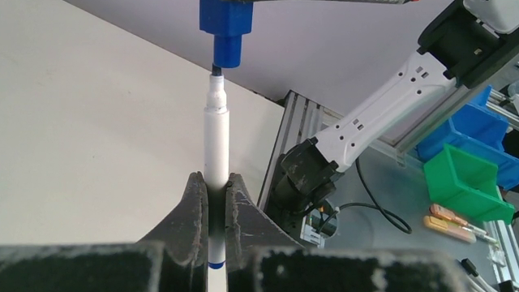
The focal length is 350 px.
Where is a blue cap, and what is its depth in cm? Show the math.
Location: (226, 19)
Edges: (199, 8), (253, 8)
Size in the image = 253 − 199 = 54 px
Physical size ≈ 1.6 cm
Depth = focal length × physical size ÷ size in the image = 350 × 1.6 ÷ 54 = 10.4 cm
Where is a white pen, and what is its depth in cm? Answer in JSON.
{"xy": [216, 137], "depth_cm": 12.0}
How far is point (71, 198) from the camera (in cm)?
51.3
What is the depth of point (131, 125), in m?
0.633
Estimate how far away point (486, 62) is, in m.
0.413
